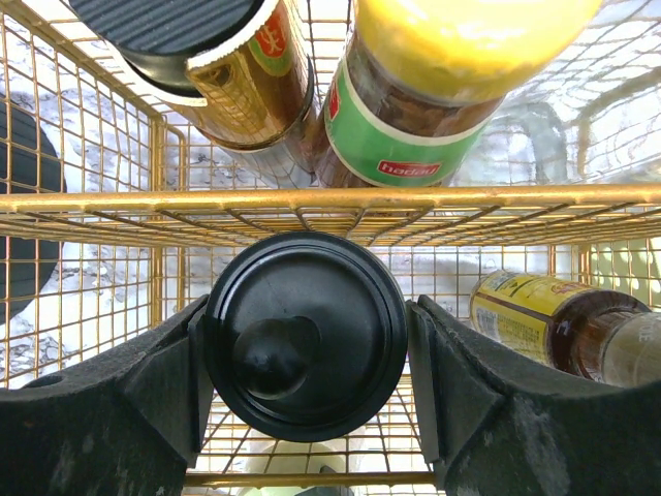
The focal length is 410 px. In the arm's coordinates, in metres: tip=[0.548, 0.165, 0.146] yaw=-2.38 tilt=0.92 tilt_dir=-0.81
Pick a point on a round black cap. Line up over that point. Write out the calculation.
Round black cap: at (306, 322)
Going straight down, the gripper lands at: (317, 304)
Gap right in the image ≈ -0.001 m
Gap up in the image ≈ -0.002 m
Image right, in the arm's axes = (cos(yaw), sin(yaw)) = (cos(-2.38), sin(-2.38)) = (-0.724, -0.690)
Image up, in the arm's axes = (-sin(yaw), cos(yaw)) = (0.690, -0.724)
Move = gap right * image right + gap up * image up = -0.001 * (-0.724, -0.690) + (-0.002) * (0.690, -0.724) = (-0.001, 0.002) m
Target = tip + move = (0.548, 0.165) + (-0.001, 0.002) = (0.547, 0.167) m
Distance to move = sqrt((-0.001)^2 + 0.002^2) = 0.002 m
Lined up to begin with (within 0.02 m)? 0.002 < 0.02, so yes
